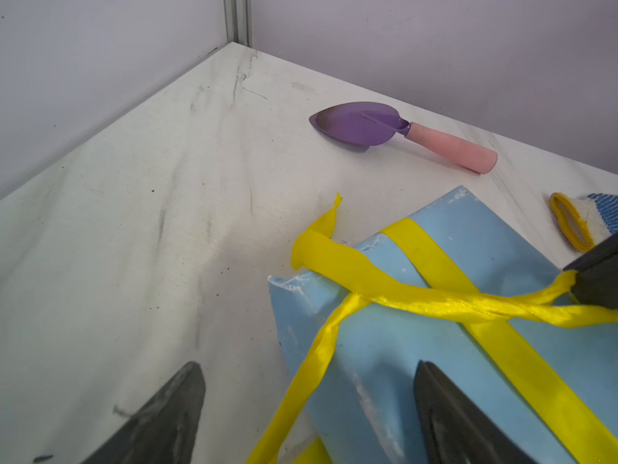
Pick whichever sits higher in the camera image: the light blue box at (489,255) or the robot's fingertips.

In the camera image, the light blue box at (489,255) appears higher than the robot's fingertips.

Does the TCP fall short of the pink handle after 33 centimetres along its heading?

No.

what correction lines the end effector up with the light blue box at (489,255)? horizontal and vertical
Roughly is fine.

Right: 9 centimetres, up: 1 centimetre.

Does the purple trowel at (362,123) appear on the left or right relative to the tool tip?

Right.

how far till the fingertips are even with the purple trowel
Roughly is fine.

Approximately 25 centimetres.

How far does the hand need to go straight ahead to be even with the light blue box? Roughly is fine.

Approximately 5 centimetres.

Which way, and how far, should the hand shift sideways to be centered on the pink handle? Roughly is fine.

Right: 16 centimetres.

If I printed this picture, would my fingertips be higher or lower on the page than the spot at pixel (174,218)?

In the picture, the fingertips appear lower than the spot at pixel (174,218).

